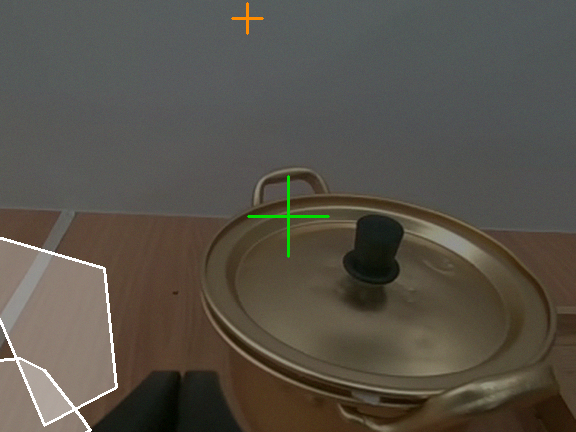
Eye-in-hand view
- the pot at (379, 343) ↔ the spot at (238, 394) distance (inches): 3.4
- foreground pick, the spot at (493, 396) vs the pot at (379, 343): spot at (493, 396)
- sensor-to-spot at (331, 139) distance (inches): 18.4
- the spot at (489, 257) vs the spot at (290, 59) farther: spot at (290, 59)
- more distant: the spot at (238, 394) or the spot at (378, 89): spot at (378, 89)
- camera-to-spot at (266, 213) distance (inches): 13.1
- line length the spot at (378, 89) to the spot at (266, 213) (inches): 6.8
